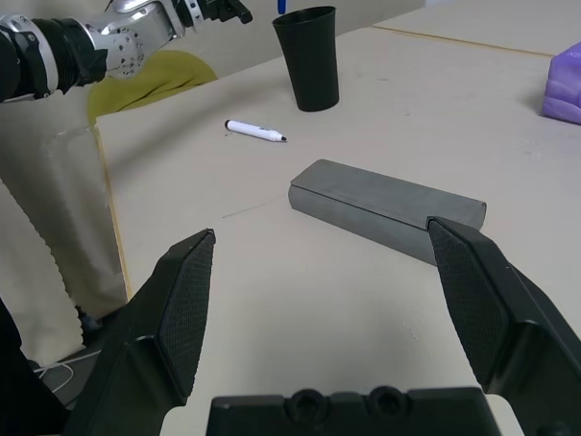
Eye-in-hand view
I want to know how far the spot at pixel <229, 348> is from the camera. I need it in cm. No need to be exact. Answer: 26 cm.
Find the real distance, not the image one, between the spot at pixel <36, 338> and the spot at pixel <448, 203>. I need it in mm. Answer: 1320 mm.
